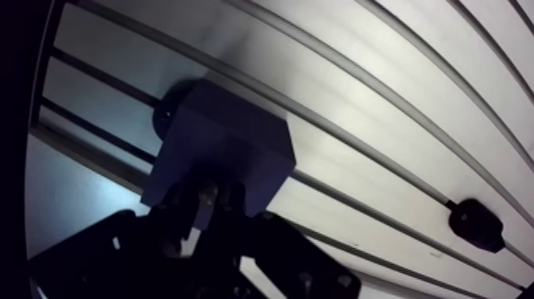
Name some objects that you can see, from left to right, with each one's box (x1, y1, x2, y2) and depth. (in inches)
1. black round object: [152, 80, 198, 140], 8.7 in
2. black plastic part: [449, 199, 505, 253], 10.6 in

